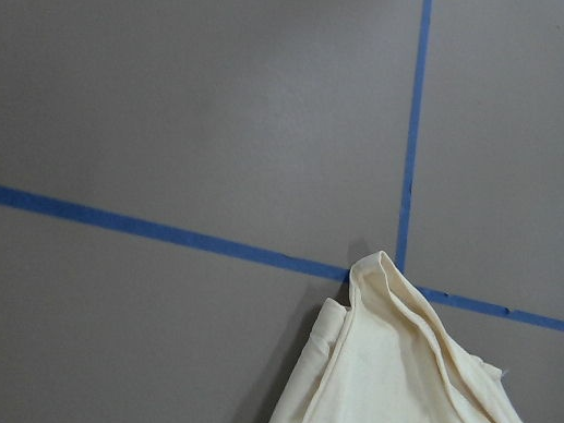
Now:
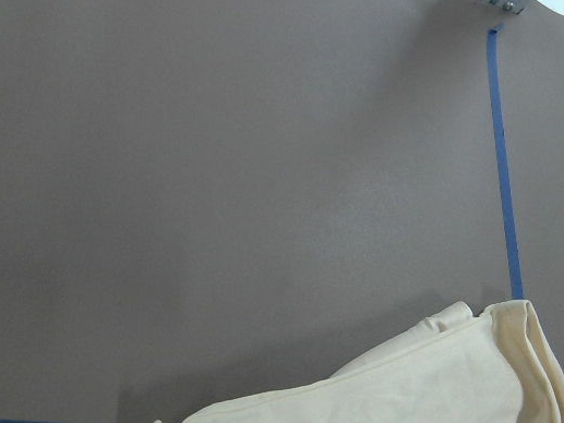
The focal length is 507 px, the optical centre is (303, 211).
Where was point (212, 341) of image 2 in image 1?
[136, 142]
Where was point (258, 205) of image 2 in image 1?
[193, 32]
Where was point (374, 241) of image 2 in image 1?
[296, 89]
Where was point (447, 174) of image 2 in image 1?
[371, 47]
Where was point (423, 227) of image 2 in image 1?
[341, 87]
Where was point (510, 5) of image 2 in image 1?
out of view
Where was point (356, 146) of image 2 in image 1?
[293, 0]
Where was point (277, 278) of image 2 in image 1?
[203, 101]
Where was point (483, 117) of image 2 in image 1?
[414, 3]
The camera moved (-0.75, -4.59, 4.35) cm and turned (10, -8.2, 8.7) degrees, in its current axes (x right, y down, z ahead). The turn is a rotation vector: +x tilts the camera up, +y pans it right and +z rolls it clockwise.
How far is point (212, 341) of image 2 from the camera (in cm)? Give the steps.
Same point in image 1: (136, 142)
Lens distortion: small
Without the rotation = (136, 142) rotated by (-10, 8.2, -8.7) degrees = (212, 251)
Shift in y = 251 - 341 = -90 px
Pixels from centre = 251 - 211 = 40 px
Depth = (focal length · move down - pixels from centre · move ahead) / shift = (507 · (-4.59) - 40 · 4.35) / (-90) = (-2327.13 - 174) / (-90) = -2501.13 / (-90) = 27.8 cm
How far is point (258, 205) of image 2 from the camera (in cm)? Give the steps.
Same point in image 1: (193, 32)
Lens distortion: small
Without the rotation = (193, 32) rotated by (-10, 8.2, -8.7) degrees = (252, 141)
Shift in y = 141 - 205 = -64 px
Pixels from centre = 141 - 211 = -70 px
Depth = (focal length · move down - pixels from centre · move ahead) / shift = (507 · (-4.59) - (-70) · 4.35) / (-64) = (-2327.13 - (-304.5)) / (-64) = -2022.63 / (-64) = 31.6 cm
